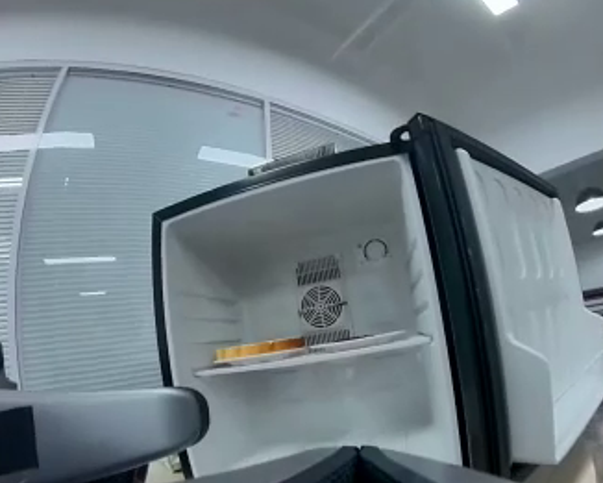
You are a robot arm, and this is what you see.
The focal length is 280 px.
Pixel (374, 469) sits 7 centimetres from the camera.
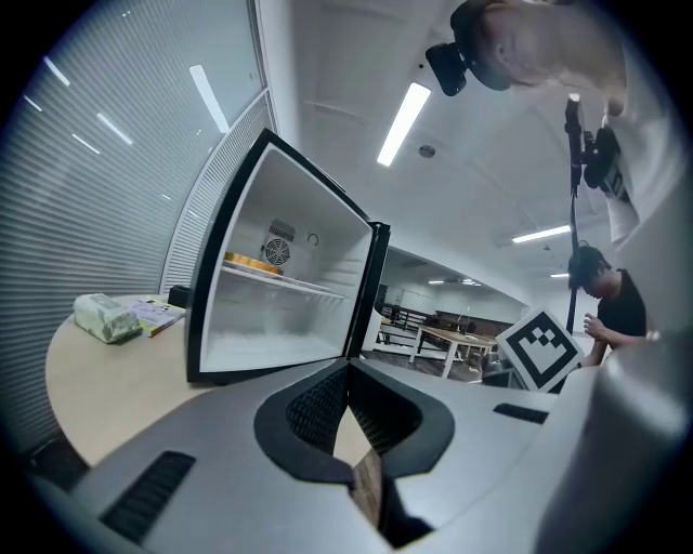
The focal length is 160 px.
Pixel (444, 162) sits 224 centimetres from the camera.
